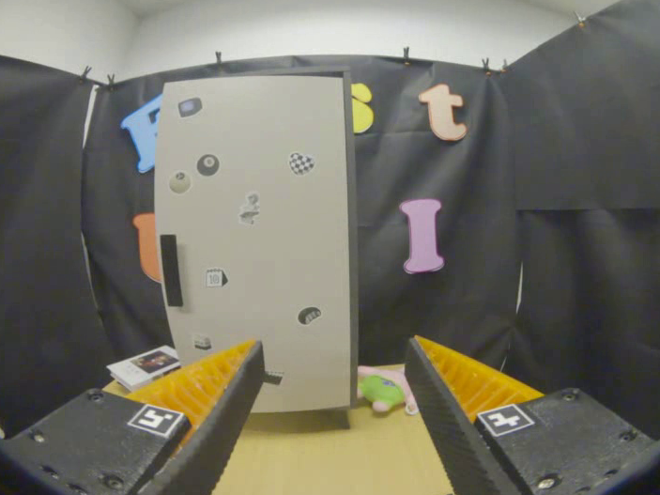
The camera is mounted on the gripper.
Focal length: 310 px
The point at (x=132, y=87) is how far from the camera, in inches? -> 40.8 in
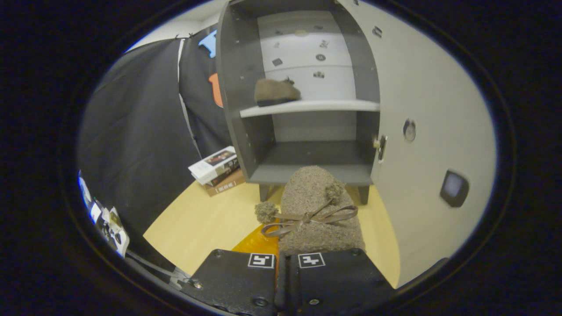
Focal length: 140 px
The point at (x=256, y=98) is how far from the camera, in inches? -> 12.4 in
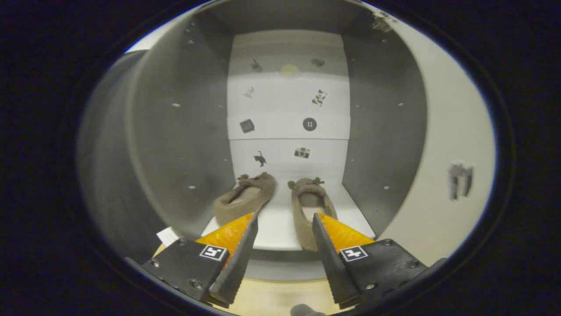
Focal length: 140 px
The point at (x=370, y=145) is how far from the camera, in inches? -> 10.4 in
